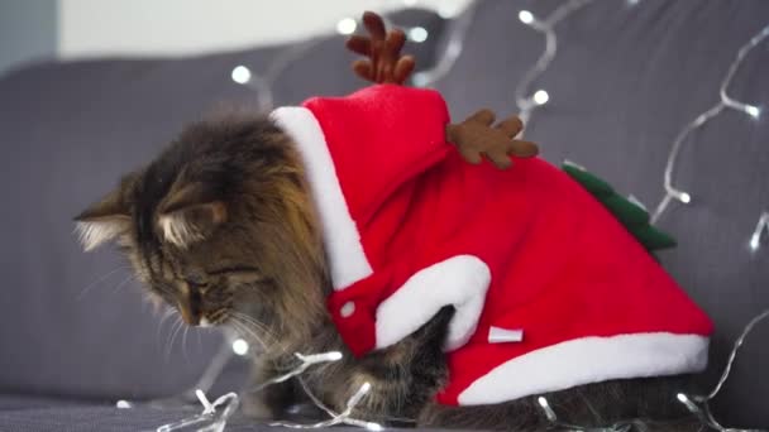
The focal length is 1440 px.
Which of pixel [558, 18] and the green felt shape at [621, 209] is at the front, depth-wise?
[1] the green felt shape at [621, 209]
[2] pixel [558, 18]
1
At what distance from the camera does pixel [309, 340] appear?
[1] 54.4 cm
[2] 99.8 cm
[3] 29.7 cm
2
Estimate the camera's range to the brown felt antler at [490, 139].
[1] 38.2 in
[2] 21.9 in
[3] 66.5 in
1
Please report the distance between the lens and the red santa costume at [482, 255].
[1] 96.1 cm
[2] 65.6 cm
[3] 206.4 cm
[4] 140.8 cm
1
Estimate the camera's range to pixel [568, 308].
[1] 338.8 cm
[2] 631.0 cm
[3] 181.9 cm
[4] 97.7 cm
4
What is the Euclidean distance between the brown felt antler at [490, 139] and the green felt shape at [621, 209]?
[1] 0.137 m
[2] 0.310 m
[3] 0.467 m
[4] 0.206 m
1
